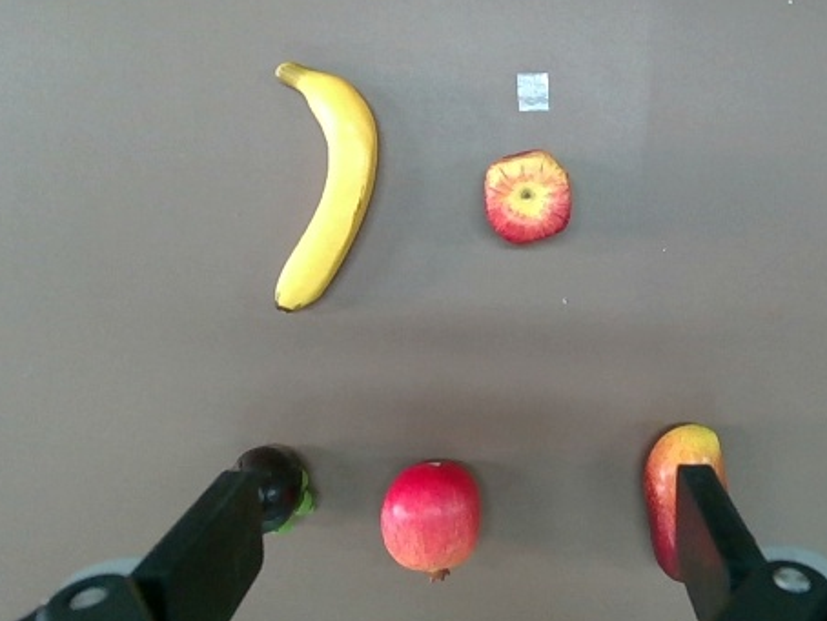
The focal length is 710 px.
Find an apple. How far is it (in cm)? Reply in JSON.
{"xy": [525, 183], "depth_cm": 50.3}
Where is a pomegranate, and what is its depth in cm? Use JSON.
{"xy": [432, 499], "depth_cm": 51.4}
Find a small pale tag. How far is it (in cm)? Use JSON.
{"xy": [530, 82], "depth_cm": 55.8}
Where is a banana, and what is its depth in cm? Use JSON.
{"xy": [343, 117], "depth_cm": 52.8}
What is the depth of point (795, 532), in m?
0.578
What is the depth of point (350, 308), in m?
0.566
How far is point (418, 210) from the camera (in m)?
0.563
